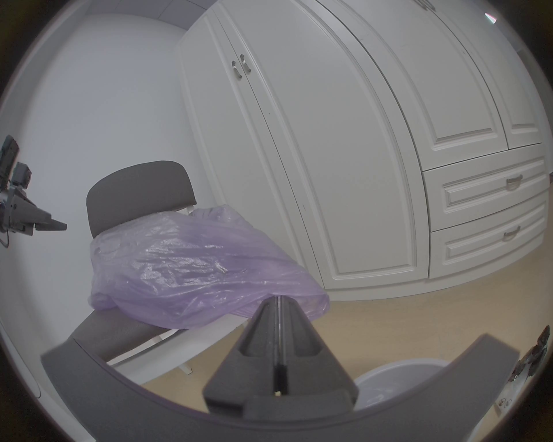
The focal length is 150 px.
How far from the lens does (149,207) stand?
1.286 ft

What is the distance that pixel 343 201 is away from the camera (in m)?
0.439

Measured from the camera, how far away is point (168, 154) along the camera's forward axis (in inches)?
24.21

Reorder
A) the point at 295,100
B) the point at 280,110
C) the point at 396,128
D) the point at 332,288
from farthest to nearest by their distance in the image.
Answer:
the point at 332,288, the point at 280,110, the point at 295,100, the point at 396,128

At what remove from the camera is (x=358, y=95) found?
30.9 centimetres

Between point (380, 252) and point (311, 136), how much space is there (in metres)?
0.437

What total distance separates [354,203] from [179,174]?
611 mm

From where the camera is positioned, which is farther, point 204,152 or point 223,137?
point 204,152

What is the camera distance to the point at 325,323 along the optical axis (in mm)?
501

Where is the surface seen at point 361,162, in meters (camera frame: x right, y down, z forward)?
(0.243, -0.171, 0.377)

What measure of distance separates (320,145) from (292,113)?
14.1 cm

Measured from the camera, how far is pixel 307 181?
0.473 metres

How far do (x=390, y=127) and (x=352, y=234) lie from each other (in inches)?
13.53

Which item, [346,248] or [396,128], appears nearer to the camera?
[396,128]

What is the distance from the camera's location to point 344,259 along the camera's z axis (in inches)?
19.67

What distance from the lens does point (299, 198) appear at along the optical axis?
505 mm

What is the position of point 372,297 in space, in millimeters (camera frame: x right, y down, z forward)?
(386, 307, 498)

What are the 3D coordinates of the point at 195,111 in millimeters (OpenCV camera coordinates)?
(-418, -566, 596)

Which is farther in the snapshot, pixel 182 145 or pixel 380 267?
pixel 182 145

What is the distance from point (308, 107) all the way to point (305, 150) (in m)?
0.136

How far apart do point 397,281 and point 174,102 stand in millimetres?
1349

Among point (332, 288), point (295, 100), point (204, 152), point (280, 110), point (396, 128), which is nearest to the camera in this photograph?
point (396, 128)

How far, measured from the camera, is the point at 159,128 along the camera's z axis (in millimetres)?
564
